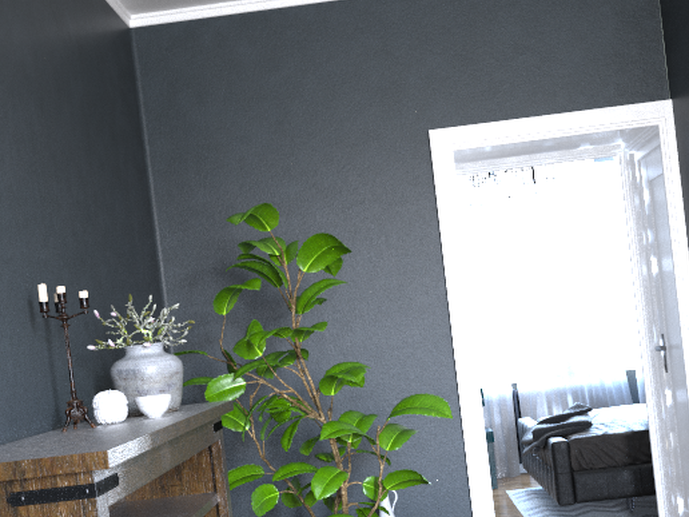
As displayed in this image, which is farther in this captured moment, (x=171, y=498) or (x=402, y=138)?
(x=402, y=138)

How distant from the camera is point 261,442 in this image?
565 cm

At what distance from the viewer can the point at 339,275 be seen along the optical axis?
569 centimetres

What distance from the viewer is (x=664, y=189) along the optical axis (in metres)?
6.07

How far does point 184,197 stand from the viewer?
5742 mm

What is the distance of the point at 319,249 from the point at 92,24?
142 cm

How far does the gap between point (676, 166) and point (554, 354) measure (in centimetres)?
466

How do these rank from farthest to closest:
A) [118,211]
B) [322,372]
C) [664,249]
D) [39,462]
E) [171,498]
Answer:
[664,249] → [322,372] → [118,211] → [171,498] → [39,462]

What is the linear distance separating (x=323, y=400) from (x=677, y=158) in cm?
201

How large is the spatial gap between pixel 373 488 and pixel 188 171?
6.36 feet

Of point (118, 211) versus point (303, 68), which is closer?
point (118, 211)

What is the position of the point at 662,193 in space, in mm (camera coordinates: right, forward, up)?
(1621, 6108, 328)

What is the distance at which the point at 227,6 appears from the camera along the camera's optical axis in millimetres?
5774

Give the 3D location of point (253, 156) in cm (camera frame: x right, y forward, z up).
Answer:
(-44, 574, 48)

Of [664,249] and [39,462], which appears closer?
[39,462]

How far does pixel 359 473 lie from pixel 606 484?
7.51 feet

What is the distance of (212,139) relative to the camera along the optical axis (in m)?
5.75

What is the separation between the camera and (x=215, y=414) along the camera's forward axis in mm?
3903

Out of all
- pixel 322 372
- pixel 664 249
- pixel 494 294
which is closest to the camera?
pixel 322 372

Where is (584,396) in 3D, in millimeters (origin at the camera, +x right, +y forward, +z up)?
(2050, 10086, -1176)

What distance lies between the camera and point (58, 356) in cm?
382

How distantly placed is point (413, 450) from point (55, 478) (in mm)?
3314

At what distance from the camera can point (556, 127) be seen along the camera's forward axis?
5.65 metres
